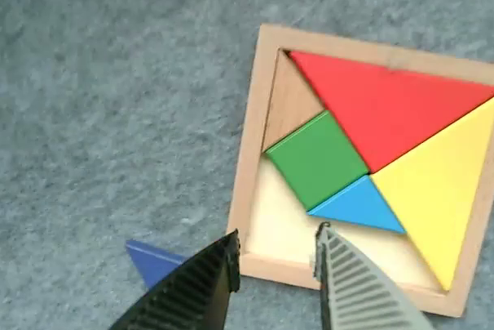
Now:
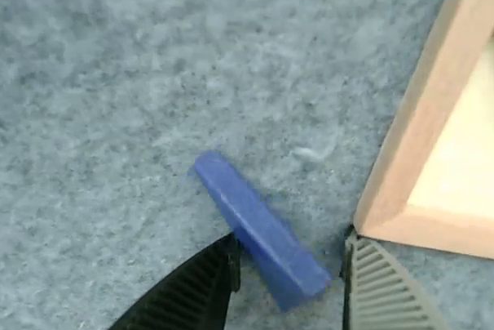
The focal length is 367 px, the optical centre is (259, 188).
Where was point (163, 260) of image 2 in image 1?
[110, 291]
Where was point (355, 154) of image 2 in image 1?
[217, 223]
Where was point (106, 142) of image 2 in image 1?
[84, 217]
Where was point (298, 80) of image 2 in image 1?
[180, 184]
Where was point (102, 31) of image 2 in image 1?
[88, 164]
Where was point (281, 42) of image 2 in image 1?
[170, 166]
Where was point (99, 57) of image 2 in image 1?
[85, 175]
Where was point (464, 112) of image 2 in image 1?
[265, 198]
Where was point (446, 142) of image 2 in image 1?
[259, 214]
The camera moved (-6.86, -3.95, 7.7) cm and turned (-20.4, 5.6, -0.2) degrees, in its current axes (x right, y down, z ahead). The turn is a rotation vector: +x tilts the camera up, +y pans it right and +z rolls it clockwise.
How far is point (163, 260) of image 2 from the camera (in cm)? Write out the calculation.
In image 1: (110, 291)
Lens distortion: small
Corrected for the turn = (110, 291) rotated by (20.4, -5.6, 0.2) degrees = (72, 159)
Disparity in y = 159 - 260 = -101 px
Pixels from centre = 159 - 188 = -29 px
Depth = (focal length · move down - pixels from centre · move ahead) / disparity = (367 · (-3.95) - (-29) · 7.7) / (-101) = (-1449.65 - (-223.3)) / (-101) = -1226.35 / (-101) = 12.1 cm
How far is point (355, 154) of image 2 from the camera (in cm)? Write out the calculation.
In image 1: (217, 223)
Lens distortion: small
Corrected for the turn = (217, 223) rotated by (20.4, -5.6, 0.2) degrees = (178, 89)
Disparity in x = 178 - 355 = -177 px
Pixels from centre = 178 - 259 = -81 px
Depth = (focal length · move right - pixels from centre · move ahead) / disparity = (367 · (-6.86) - (-81) · 7.7) / (-177) = (-2517.62 - (-623.7)) / (-177) = -1893.92 / (-177) = 10.7 cm
